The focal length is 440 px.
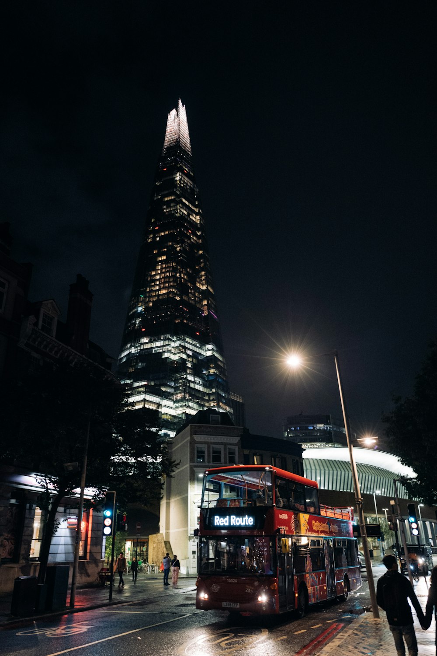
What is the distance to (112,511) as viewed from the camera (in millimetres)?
21094

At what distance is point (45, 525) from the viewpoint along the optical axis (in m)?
26.4

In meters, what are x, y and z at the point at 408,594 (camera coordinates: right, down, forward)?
(3.12, 4.38, 7.26)

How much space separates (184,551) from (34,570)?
26.4 meters

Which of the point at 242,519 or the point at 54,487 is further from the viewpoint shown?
the point at 54,487

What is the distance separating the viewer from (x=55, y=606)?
17.0 meters

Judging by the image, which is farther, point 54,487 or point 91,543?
point 91,543

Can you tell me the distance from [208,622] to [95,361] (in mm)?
24669

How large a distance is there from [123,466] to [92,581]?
10.1 m

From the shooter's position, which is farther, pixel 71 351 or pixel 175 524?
pixel 175 524

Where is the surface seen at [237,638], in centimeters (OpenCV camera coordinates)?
(51, 827, 1179)

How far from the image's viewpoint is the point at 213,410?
185 feet

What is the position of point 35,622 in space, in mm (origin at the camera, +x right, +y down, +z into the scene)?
(-6116, 9833, 14742)

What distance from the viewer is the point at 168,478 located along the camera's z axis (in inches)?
2478

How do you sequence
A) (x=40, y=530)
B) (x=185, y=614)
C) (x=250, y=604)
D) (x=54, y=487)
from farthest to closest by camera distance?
(x=40, y=530), (x=54, y=487), (x=185, y=614), (x=250, y=604)

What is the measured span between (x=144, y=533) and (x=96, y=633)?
2142 inches

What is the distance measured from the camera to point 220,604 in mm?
13719

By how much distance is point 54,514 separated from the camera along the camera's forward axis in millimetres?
22297

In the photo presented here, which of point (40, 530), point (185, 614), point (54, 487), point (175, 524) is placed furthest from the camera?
point (175, 524)

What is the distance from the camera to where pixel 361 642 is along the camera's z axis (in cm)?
1066

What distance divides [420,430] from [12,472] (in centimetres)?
2449

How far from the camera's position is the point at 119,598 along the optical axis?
21891 mm

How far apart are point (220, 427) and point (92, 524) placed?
857 inches
